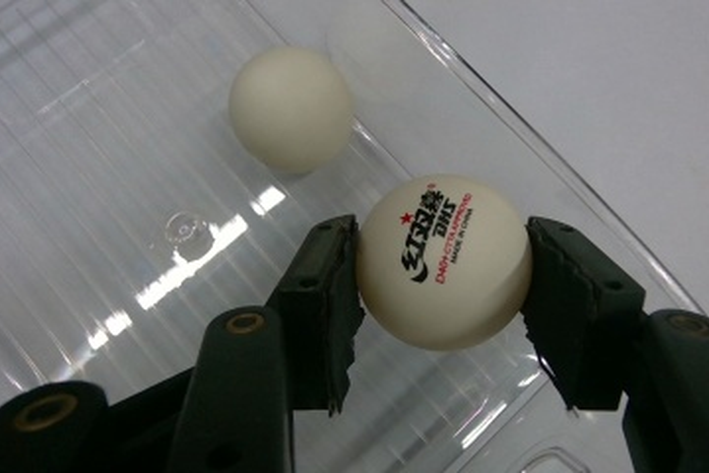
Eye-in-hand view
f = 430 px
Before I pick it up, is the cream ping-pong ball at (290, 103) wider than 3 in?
No
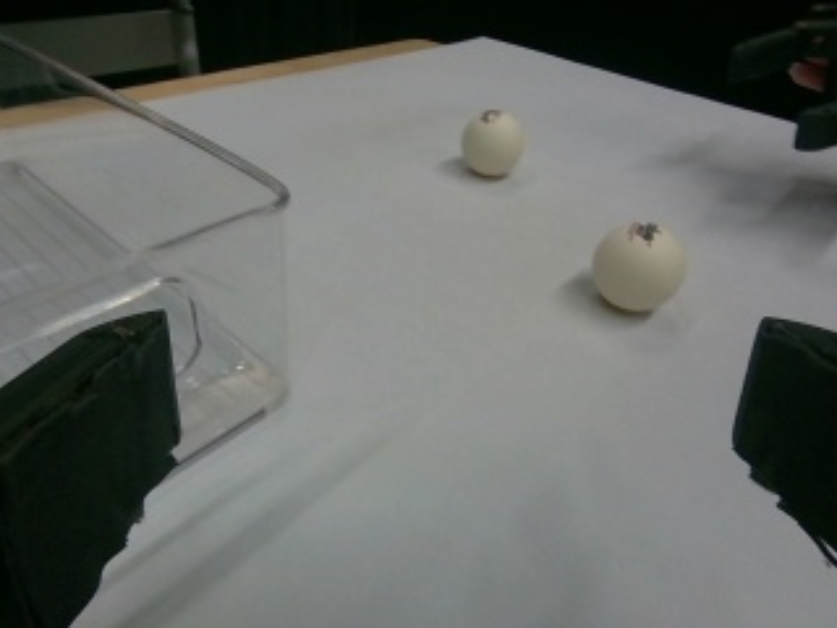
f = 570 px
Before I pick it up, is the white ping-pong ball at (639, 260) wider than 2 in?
No
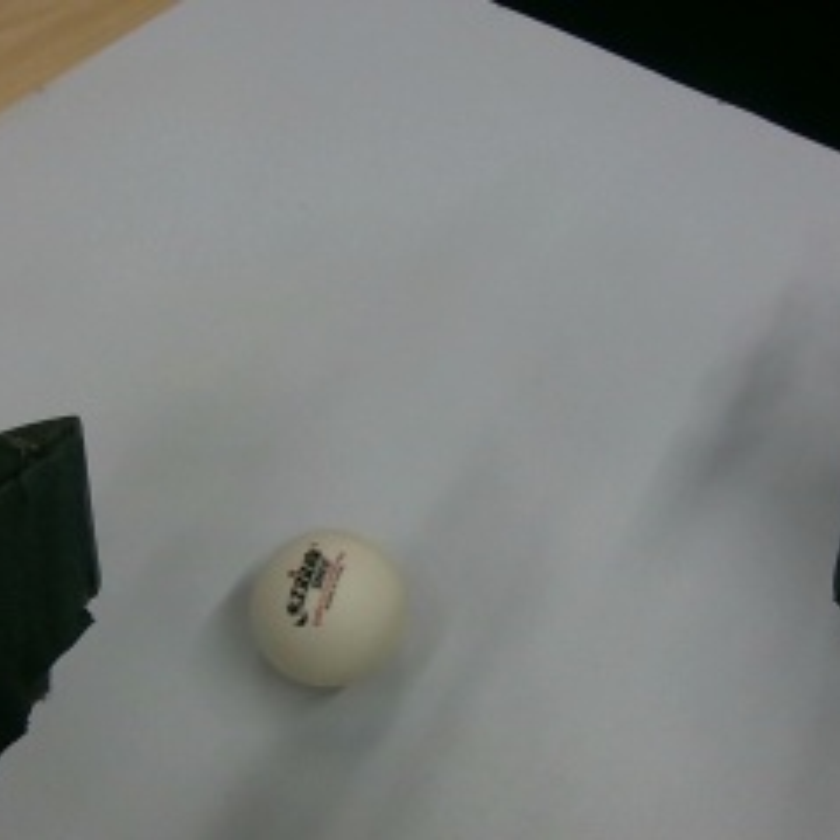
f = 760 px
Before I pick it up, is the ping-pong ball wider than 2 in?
No
